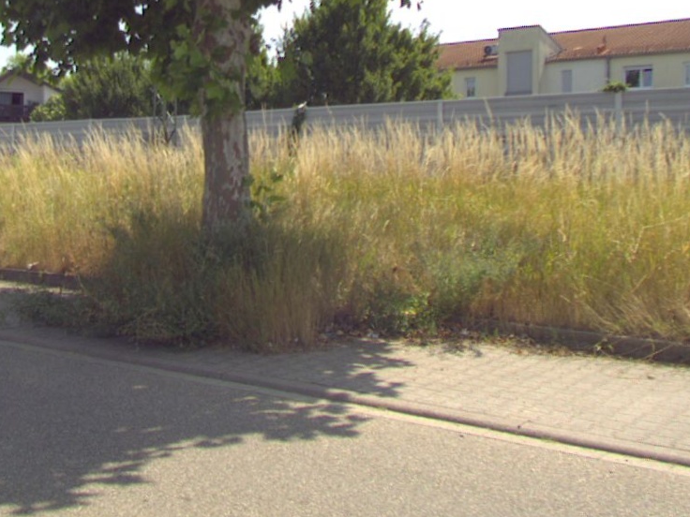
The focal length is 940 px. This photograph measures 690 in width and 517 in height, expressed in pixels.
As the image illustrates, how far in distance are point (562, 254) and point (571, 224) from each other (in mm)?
482

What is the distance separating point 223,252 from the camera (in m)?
8.06

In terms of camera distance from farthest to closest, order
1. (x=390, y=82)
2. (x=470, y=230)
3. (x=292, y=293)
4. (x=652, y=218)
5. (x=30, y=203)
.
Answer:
(x=390, y=82), (x=30, y=203), (x=470, y=230), (x=652, y=218), (x=292, y=293)

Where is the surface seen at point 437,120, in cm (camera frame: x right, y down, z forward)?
(272, -410, 2937)

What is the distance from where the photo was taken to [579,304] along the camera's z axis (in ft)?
27.0

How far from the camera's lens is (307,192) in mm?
10805

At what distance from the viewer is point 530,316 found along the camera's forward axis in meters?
8.28

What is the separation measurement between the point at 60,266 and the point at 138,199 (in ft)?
6.20

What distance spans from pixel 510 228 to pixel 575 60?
4210 centimetres

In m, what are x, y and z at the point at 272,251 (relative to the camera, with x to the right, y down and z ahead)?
(-0.63, -0.05, 8.19)

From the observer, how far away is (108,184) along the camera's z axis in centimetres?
1261

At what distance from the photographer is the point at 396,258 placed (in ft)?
29.7

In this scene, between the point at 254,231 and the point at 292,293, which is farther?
the point at 254,231

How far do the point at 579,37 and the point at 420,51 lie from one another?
83.1 feet

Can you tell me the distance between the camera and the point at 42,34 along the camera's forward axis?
357 inches

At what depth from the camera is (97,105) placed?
4022 centimetres

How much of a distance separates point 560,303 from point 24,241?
261 inches

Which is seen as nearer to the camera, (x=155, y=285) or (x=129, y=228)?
(x=155, y=285)

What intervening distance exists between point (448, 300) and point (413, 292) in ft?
1.03

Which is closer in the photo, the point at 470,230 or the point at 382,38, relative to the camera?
the point at 470,230

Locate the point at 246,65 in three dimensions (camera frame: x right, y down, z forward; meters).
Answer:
(-0.91, -1.75, 8.67)

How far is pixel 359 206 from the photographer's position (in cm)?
1073

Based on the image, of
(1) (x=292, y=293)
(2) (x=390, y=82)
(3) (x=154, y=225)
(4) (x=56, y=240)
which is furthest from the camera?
(2) (x=390, y=82)
